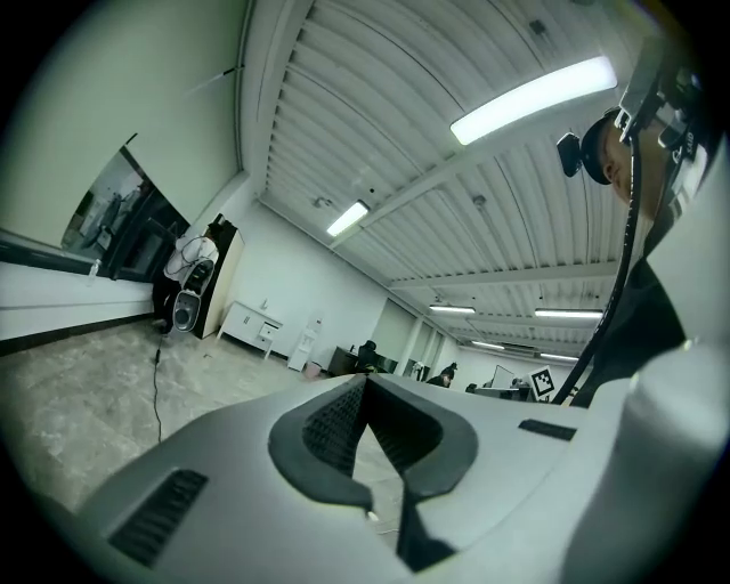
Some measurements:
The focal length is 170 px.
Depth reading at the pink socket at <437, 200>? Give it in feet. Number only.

no pink socket in view

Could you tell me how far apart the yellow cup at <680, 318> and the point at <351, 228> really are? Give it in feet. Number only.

not in view

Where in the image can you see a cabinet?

<253, 323>

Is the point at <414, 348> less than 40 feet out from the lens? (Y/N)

Y

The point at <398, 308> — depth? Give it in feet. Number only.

18.2

